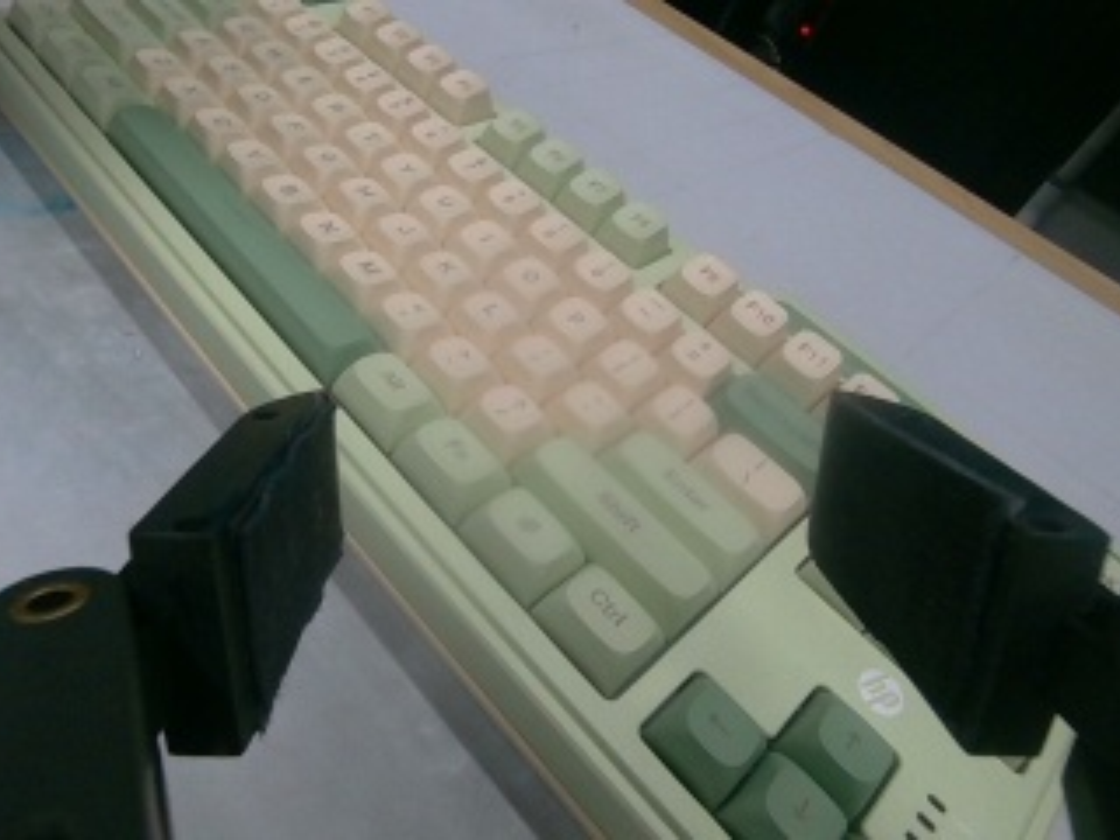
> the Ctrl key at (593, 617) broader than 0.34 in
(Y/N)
Y
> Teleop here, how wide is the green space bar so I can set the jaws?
0.7 in
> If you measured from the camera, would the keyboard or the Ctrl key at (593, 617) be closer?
the Ctrl key
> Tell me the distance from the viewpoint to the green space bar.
7.2 in
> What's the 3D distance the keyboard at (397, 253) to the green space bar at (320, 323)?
1.5 in
